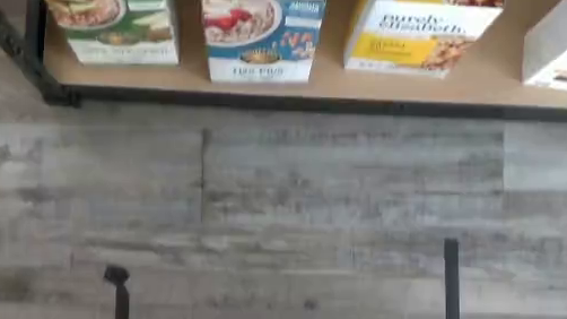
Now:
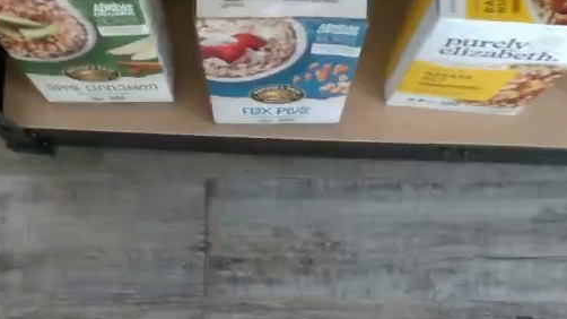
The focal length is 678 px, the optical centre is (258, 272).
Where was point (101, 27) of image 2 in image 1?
[130, 3]
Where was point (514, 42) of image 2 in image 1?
[432, 18]
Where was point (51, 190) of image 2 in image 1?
[77, 137]
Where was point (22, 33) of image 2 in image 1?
[70, 7]
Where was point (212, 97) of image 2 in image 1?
[210, 59]
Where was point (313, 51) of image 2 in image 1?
[286, 23]
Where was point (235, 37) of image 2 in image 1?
[229, 12]
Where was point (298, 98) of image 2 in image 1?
[276, 61]
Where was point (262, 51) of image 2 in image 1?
[249, 22]
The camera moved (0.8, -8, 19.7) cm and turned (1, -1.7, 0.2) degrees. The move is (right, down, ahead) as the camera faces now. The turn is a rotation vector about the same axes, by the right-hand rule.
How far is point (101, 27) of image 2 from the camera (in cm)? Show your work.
In image 1: (130, 3)
Lens distortion: small
With the camera's turn undone = (130, 3) rotated by (-1, 1.7, -0.2) degrees = (151, 18)
Disparity in x = 151 - 101 = 50 px
Pixels from centre = 151 - 258 = -107 px
Depth = (focal length × move right - pixels from centre × move ahead) / disparity = (678 × 0.8 - (-107) × 19.7) / 50 = (542.4 - (-2107.9)) / 50 = 2650.3 / 50 = 53.0 cm
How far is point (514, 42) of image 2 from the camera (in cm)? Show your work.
In image 1: (432, 18)
Lens distortion: small
With the camera's turn undone = (432, 18) rotated by (-1, 1.7, -0.2) degrees = (452, 29)
Disparity in x = 452 - 514 = -62 px
Pixels from centre = 452 - 258 = 194 px
Depth = (focal length × move right - pixels from centre × move ahead) / disparity = (678 × 0.8 - 194 × 19.7) / (-62) = (542.4 - 3821.8) / (-62) = -3279.4 / (-62) = 52.9 cm
